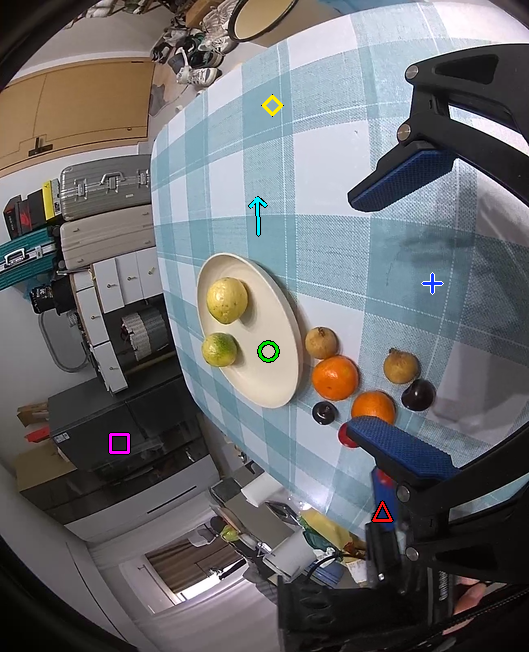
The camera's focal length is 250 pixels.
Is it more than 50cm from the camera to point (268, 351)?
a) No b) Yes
a)
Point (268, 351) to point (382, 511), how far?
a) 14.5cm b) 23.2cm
b)
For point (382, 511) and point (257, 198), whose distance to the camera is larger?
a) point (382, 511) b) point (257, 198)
b)
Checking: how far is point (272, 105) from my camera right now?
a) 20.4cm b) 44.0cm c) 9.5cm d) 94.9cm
a)
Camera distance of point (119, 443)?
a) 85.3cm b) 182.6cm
b)
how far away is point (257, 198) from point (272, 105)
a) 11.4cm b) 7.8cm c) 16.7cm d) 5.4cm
a)
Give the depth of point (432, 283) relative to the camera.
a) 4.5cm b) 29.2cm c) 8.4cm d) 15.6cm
d)
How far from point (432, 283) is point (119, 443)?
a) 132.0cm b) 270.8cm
b)
